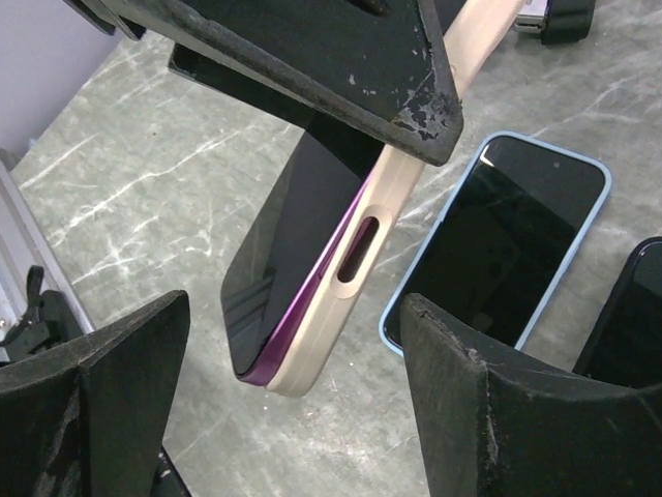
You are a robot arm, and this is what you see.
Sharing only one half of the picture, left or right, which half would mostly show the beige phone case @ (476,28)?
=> Right
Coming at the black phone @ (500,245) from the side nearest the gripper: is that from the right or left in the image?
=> Left
